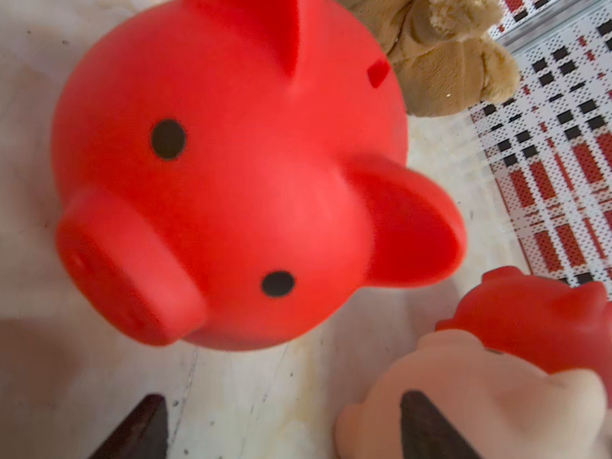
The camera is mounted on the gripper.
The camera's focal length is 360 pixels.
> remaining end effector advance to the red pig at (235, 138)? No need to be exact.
Still 1 cm.
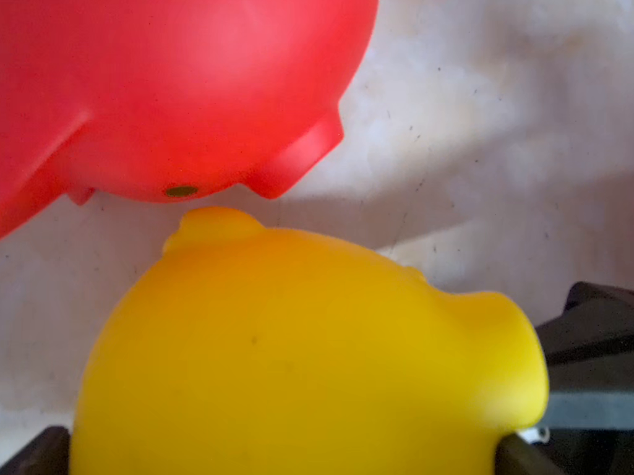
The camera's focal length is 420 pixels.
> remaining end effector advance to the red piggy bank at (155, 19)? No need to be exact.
Still 1 cm.
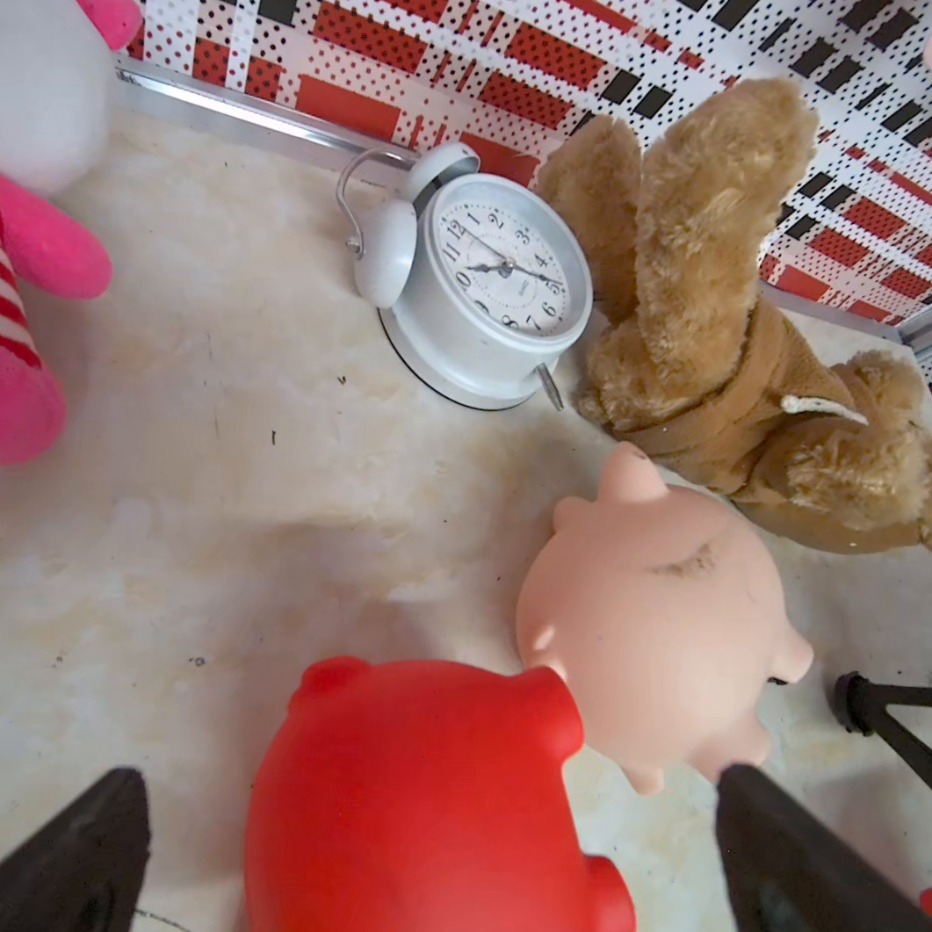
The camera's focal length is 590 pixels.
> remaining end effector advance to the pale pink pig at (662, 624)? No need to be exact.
Still 11 cm.
